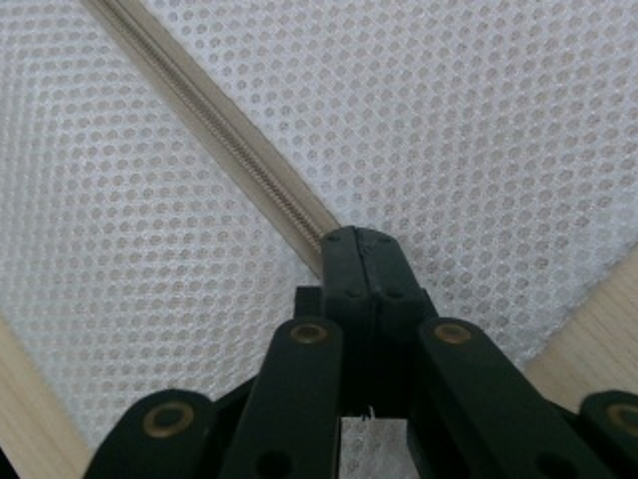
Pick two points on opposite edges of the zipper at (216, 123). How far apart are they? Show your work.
Physical size ~ 1.4 cm
Edge pixels: (199, 138), (236, 107)
Size in the image = sqrt((236 - 199)**2 + (138 - 107)**2) = 48 px
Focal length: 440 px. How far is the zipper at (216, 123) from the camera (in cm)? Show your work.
Distance = focal length * physical size / size in the image = 440 * 1.4 / 48 = 12.8 cm
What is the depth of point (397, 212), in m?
0.106
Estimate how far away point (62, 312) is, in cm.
12.8
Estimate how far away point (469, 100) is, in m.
0.114
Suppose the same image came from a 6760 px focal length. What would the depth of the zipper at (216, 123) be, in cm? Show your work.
Distance = focal length * physical size / size in the image = 6760 * 1.4 / 48 = 197.2 cm
